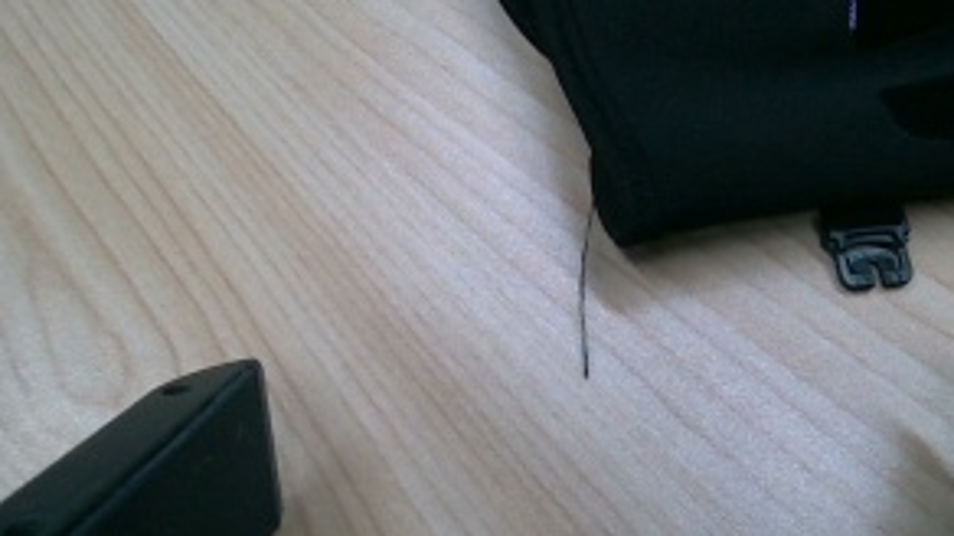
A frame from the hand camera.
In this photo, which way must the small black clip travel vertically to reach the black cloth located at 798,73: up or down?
up
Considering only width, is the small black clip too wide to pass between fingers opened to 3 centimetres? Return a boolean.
false
